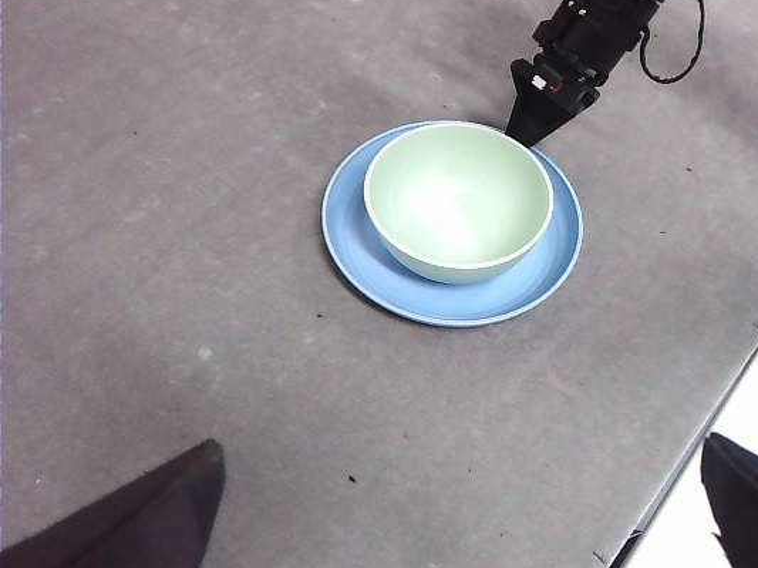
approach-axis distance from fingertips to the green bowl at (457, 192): 42 centimeters
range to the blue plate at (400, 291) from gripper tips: 35 centimeters
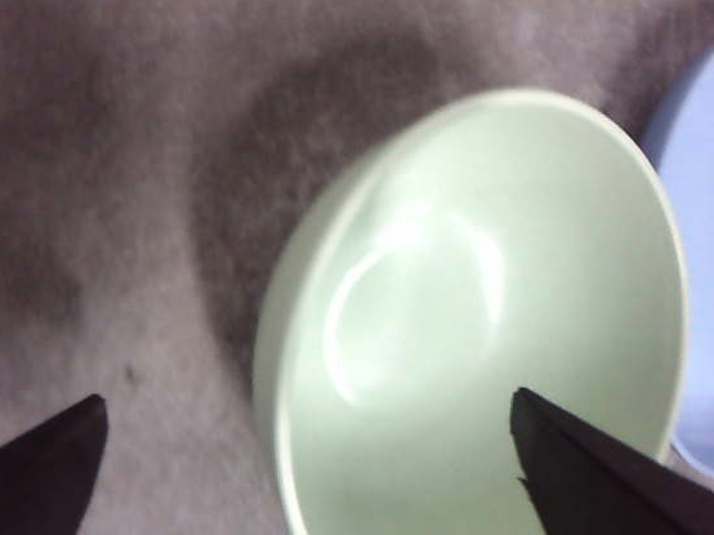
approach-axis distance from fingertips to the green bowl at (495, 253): 8 centimeters
